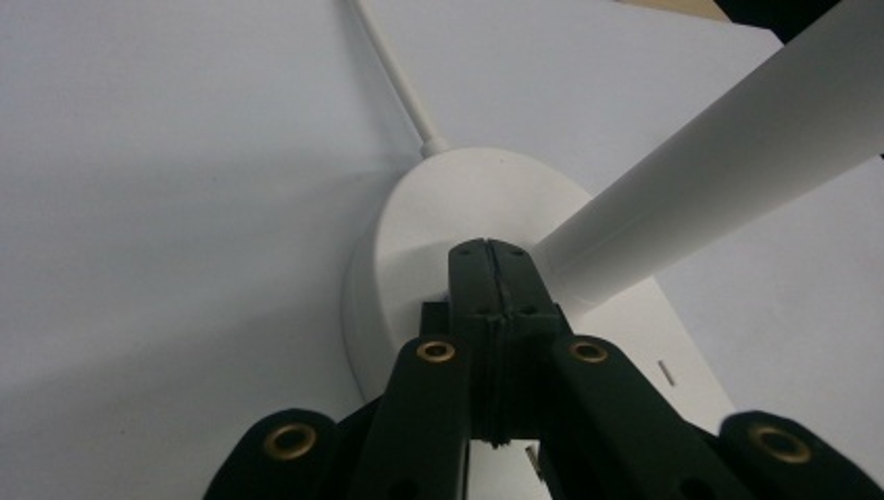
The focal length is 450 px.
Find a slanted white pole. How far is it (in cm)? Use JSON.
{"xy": [791, 130], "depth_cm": 6.8}
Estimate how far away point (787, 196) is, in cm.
7.7
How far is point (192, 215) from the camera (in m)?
0.13
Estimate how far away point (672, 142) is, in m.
0.09
